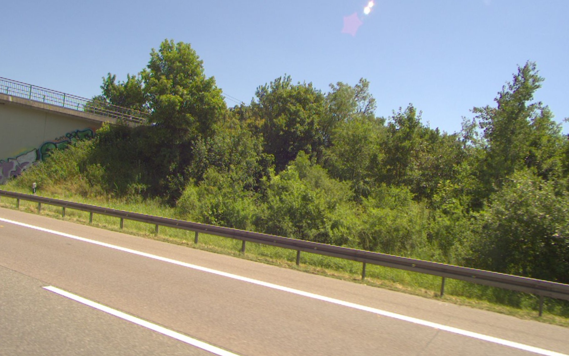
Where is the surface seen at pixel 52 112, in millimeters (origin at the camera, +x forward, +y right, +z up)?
(31002, -18092, 4923)

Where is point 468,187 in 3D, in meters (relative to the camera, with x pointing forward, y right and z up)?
(20.52, 8.85, -0.49)

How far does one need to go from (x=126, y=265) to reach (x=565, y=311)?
1061 centimetres

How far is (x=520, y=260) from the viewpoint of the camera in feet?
39.8

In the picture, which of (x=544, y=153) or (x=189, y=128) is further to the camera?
(x=189, y=128)

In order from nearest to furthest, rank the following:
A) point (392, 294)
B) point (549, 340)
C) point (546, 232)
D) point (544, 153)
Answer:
1. point (549, 340)
2. point (392, 294)
3. point (546, 232)
4. point (544, 153)

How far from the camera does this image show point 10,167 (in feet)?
97.9

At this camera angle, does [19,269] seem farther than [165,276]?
No

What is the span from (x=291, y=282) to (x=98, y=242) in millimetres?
5845

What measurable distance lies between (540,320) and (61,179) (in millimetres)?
27415

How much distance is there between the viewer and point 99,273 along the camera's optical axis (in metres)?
7.08

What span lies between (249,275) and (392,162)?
21351 millimetres

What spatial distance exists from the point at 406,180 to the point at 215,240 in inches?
666

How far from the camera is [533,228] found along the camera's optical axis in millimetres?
11536

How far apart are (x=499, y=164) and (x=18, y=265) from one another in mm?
17025

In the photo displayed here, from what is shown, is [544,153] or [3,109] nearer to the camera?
[544,153]

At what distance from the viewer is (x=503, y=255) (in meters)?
12.7

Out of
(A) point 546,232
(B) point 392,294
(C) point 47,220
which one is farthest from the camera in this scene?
(C) point 47,220

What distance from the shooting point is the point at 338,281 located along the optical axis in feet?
33.1

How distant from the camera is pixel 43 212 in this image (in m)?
19.5

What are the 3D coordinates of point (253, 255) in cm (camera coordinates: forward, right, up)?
(1465, -112, -271)

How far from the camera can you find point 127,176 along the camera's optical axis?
28.5m

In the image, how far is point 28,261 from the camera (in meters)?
7.22
